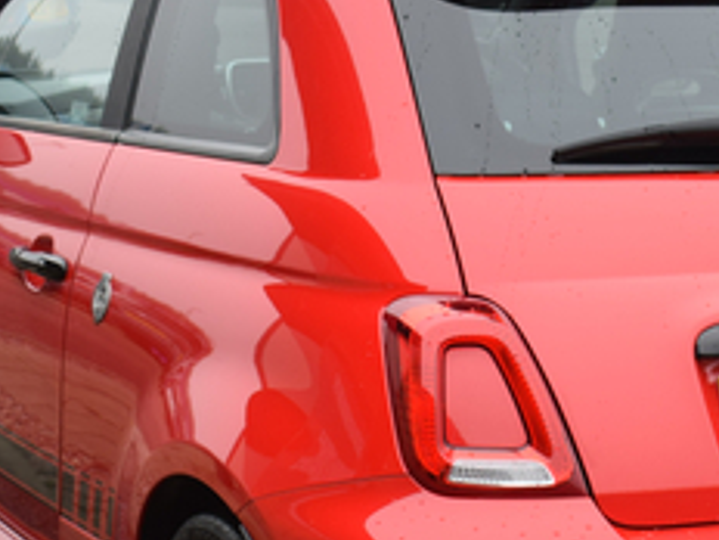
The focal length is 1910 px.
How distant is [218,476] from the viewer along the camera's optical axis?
2.78 meters

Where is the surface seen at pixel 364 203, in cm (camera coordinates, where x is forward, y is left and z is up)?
(269, -1, 9)

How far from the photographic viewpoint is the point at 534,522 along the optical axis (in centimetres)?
246

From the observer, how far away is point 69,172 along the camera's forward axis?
349 centimetres

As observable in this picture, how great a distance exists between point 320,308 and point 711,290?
542 millimetres

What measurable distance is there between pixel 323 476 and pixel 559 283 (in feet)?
1.35

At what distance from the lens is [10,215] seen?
3.71 meters

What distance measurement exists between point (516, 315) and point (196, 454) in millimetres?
581

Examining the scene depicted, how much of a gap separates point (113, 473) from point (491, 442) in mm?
908

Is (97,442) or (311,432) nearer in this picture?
(311,432)

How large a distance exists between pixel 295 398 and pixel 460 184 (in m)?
0.38

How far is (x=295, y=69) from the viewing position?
2.92 meters

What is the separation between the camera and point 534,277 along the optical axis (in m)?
2.58

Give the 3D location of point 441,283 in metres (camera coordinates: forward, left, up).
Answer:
(2.57, -0.11, -0.02)

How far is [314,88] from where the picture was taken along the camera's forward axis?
2.86 m

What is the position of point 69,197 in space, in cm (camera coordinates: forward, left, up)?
(346, 52, 13)

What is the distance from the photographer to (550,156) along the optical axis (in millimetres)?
2708

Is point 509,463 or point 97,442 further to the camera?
point 97,442

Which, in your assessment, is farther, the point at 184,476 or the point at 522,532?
the point at 184,476

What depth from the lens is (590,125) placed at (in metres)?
2.75

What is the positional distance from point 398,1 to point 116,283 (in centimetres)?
72
